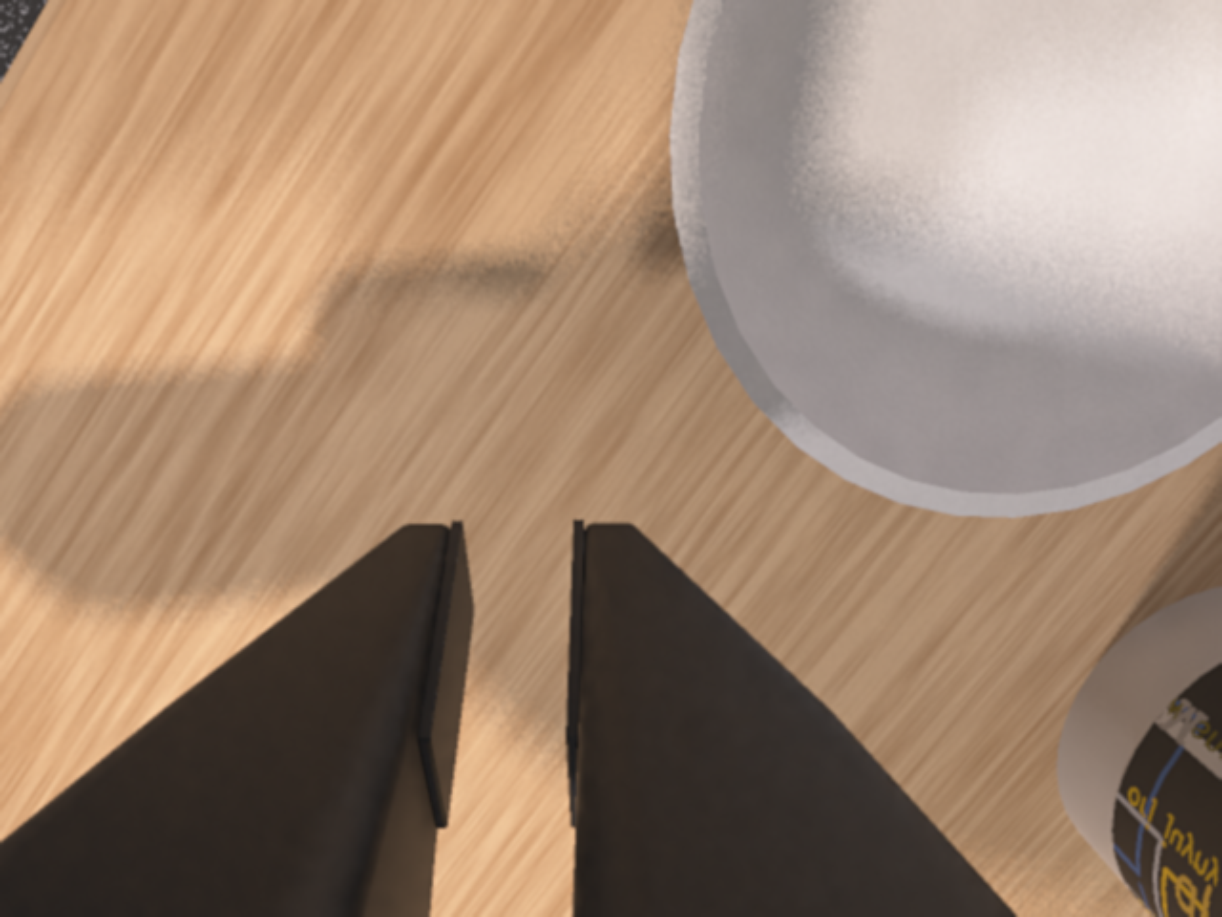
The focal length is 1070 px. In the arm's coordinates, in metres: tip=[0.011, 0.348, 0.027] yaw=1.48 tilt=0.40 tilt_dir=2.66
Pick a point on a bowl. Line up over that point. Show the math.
Bowl: pixel (963, 237)
Where the gripper would land: (500, 457)
Gap right in the image ≈ 0.060 m
Gap up in the image ≈ 0.027 m
Image right, in the arm's axes = (cos(yaw), sin(yaw)) = (cos(1.48), sin(1.48)) = (0.091, 0.996)
Image up, in the arm's axes = (-sin(yaw), cos(yaw)) = (-0.996, 0.091)
Move = gap right · image right + gap up · image up = 0.060 · (0.091, 0.996) + 0.027 · (-0.996, 0.091) = (-0.021, 0.062) m
Target = tip + move = (0.011, 0.348) + (-0.021, 0.062) = (-0.010, 0.410) m
Distance to move = √((-0.021)² + 0.062²) = 0.065 m
Lined up to begin with (within 0.02 m)? 0.065 ≥ 0.02, so no
